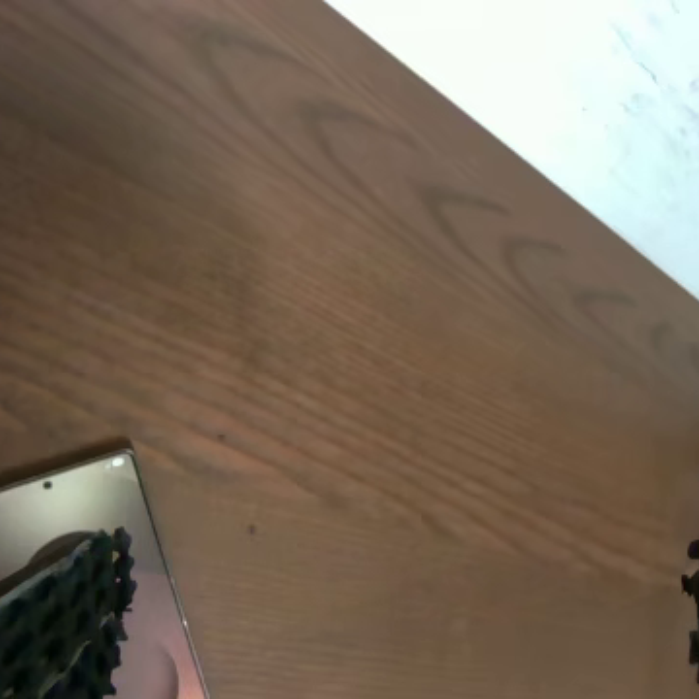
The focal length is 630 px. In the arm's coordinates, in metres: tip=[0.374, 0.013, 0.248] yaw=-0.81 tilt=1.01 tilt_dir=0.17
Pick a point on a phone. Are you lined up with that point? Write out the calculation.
Phone: pixel (18, 521)
Spot straight below the gripper: (34, 560)
Error right in the picture ≈ -0.011 m
Error up in the picture ≈ 0.016 m
Picture right, in the arm's axes = (cos(yaw), sin(yaw)) = (cos(-0.81), sin(-0.81)) = (0.689, -0.724)
Picture up, in the arm's axes = (-sin(yaw), cos(yaw)) = (0.724, 0.689)
Move = error right × picture right + error up × picture up = -0.011 × (0.689, -0.724) + 0.016 × (0.724, 0.689) = (0.004, 0.019) m
New position = tip + move = (0.374, 0.013) + (0.004, 0.019) = (0.378, 0.032) m
Length of the move = √(0.004² + 0.019²) = 0.019 m
Lined up (within 0.02 m)? 0.019 < 0.02, so yes
